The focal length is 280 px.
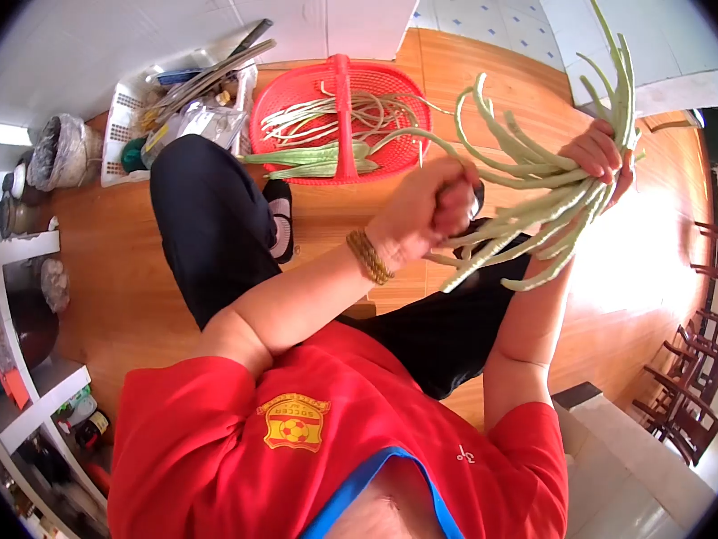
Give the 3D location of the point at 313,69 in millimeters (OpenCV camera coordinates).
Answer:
(-111, -493, 545)

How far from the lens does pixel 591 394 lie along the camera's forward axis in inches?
33.96

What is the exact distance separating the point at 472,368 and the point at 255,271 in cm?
34.4

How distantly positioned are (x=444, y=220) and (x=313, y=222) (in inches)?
19.15

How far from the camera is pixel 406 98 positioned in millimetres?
606

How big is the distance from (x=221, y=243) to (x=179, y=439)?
0.24m

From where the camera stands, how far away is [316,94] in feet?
2.04

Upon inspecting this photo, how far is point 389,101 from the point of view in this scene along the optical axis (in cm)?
63.1

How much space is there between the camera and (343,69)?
1.351 feet

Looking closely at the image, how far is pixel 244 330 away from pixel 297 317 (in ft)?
0.19

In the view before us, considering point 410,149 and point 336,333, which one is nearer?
point 336,333

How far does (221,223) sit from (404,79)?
1.821 ft

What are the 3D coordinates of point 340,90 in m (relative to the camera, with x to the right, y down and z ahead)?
(-0.033, -0.319, 0.416)

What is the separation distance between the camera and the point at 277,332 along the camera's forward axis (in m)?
0.28

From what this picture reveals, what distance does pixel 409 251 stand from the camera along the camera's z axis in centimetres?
27.2

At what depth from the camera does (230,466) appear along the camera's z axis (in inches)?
4.54

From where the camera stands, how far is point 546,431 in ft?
0.61

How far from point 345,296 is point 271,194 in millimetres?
516

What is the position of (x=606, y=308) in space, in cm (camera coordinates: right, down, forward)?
(120.1, 18.9, 92.5)
